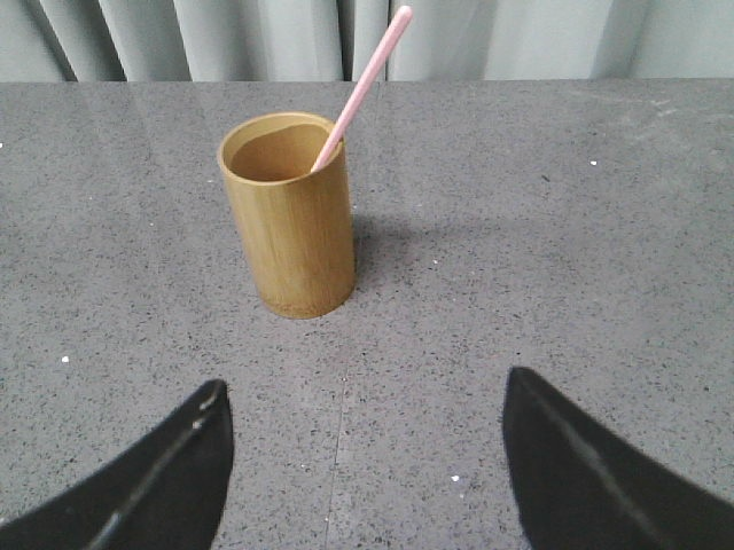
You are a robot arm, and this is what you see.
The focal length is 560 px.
pixel <613, 68> depth value:
26.3 inches
distance from camera to pixel <547, 453>:
3.6 inches
pixel <137, 351> vs pixel <168, 196> closest:
pixel <137, 351>
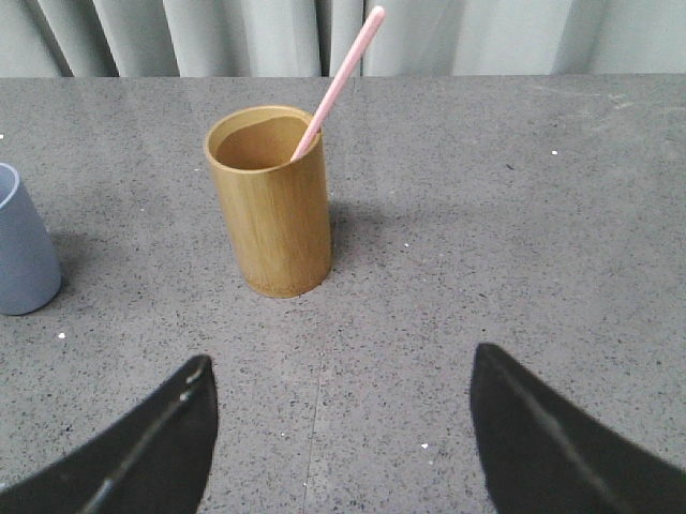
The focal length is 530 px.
pixel <471, 241> depth value:
18.3 inches
distance from camera to pixel <594, 76>:
25.8 inches
pixel <354, 237> vs pixel <667, 338> closest:
pixel <667, 338>
